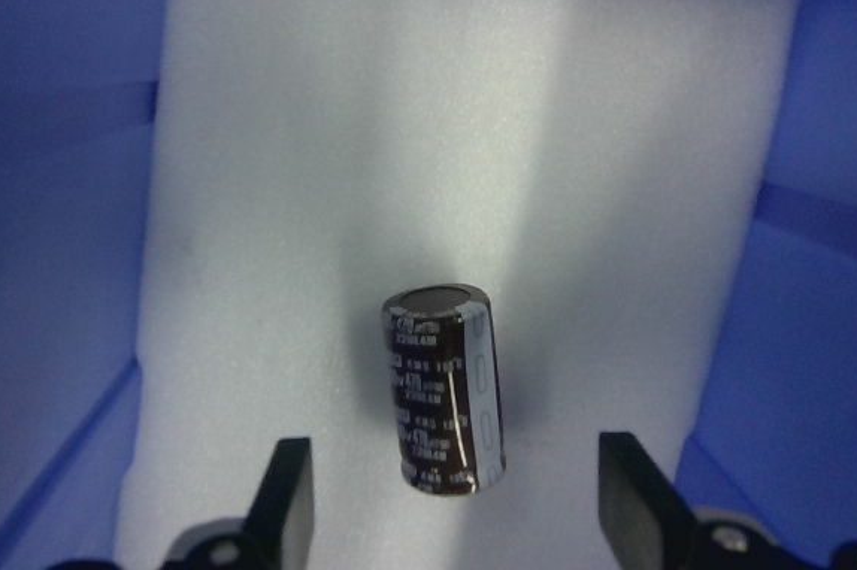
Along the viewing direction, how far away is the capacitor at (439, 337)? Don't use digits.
Seven inches
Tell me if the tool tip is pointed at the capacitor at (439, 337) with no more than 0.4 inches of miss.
No
